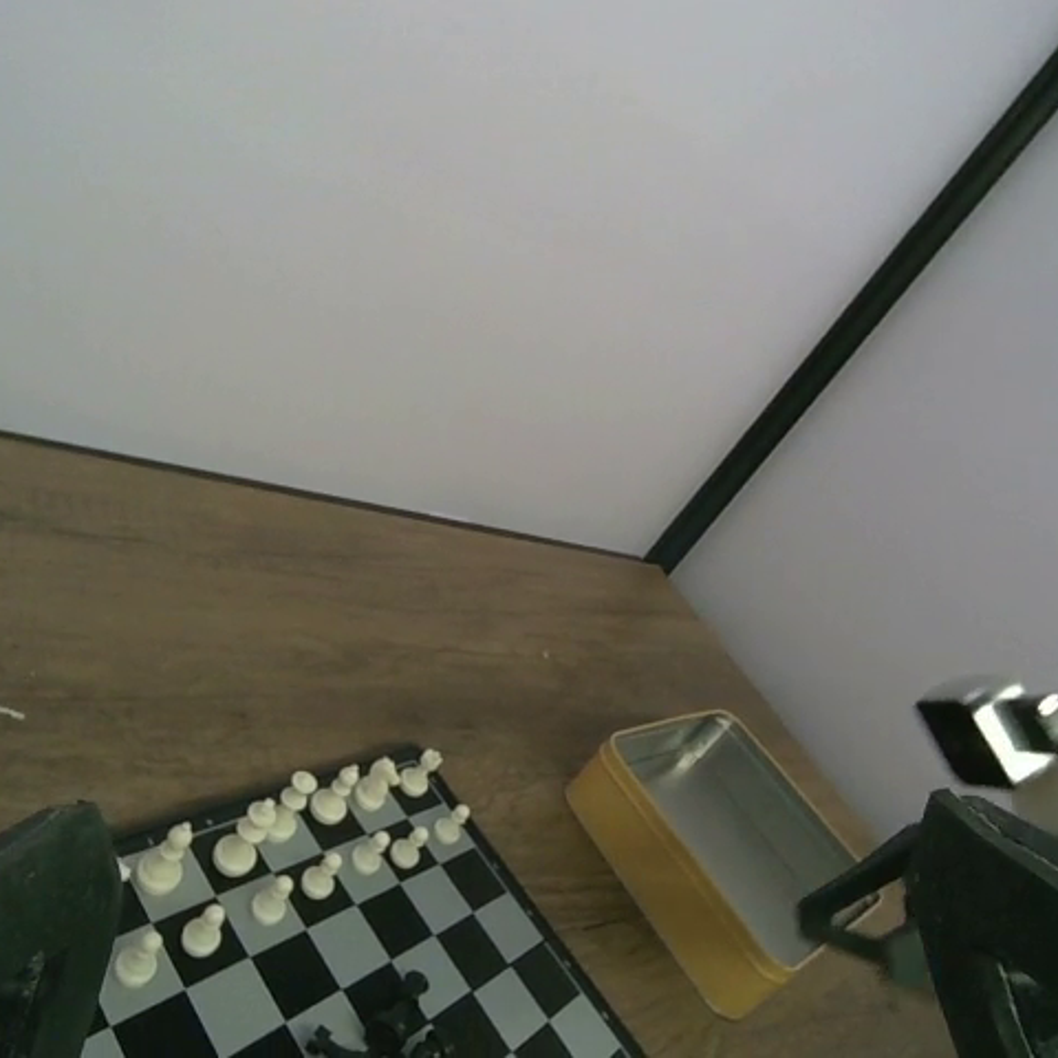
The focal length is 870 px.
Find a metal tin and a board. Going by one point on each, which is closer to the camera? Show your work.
Metal tin: pixel (684, 803), depth ≈ 68.4 cm
Board: pixel (452, 920), depth ≈ 45.1 cm
Depths: 45.1 < 68.4
Closer: board
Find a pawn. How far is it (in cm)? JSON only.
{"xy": [203, 931], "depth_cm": 36.3}
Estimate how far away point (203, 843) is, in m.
0.405
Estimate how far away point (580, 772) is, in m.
0.605
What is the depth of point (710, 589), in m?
1.055
